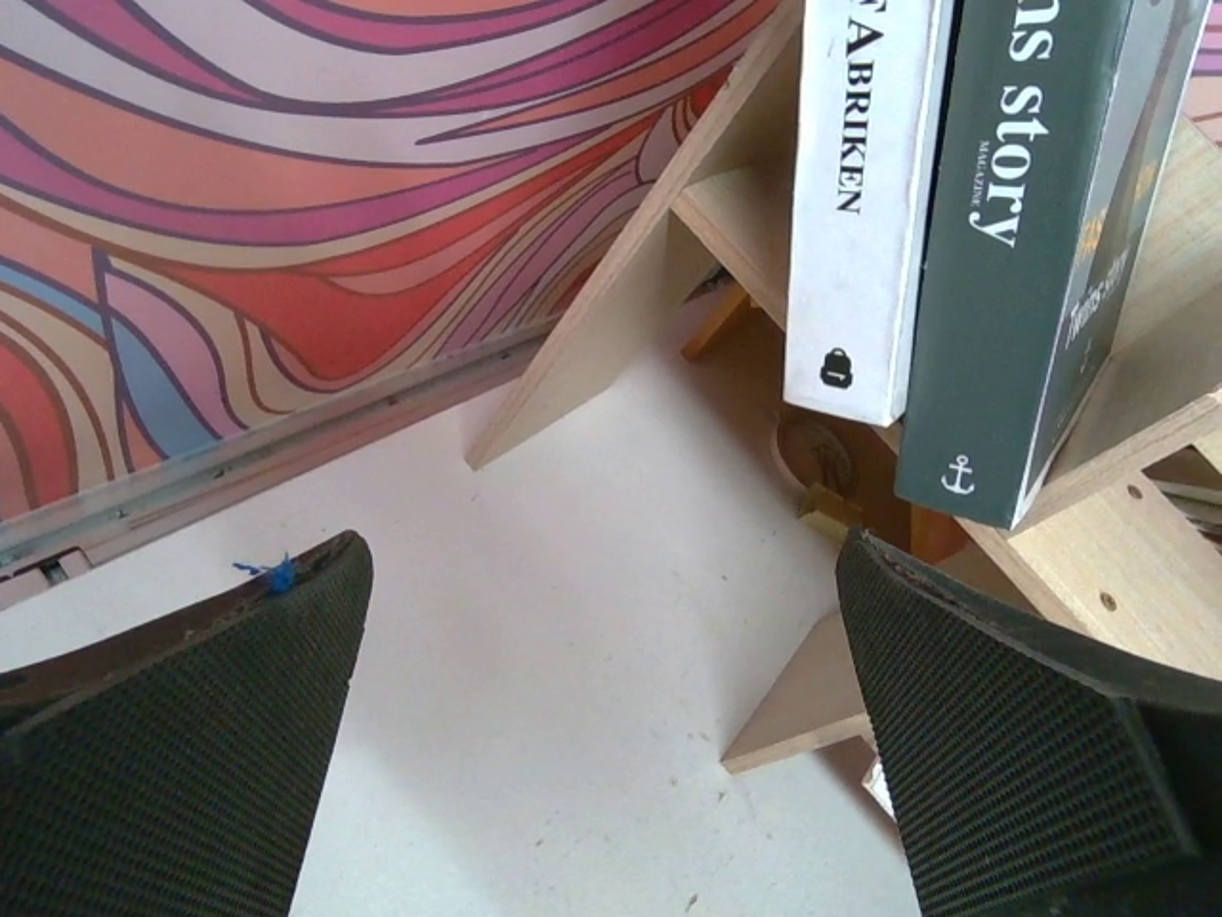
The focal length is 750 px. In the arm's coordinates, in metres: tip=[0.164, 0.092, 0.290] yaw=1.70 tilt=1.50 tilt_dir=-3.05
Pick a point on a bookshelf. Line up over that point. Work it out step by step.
Bookshelf: pixel (1104, 558)
Spot straight below the gripper: (317, 802)
Offset right in the image ≈ 0.260 m
Offset up in the image ≈ 0.076 m
Image right, in the arm's axes = (cos(yaw), sin(yaw)) = (cos(1.70), sin(1.70)) = (-0.129, 0.992)
Image up, in the arm's axes = (-sin(yaw), cos(yaw)) = (-0.992, -0.129)
Move = offset right * image right + offset up * image up = 0.260 * (-0.129, 0.992) + 0.076 * (-0.992, -0.129) = (-0.109, 0.248) m
Target = tip + move = (0.164, 0.092) + (-0.109, 0.248) = (0.055, 0.340) m
Length of the move = sqrt((-0.109)^2 + 0.248^2) = 0.271 m
Lined up before moving (within 0.02 m)? 0.271 >= 0.02, so no
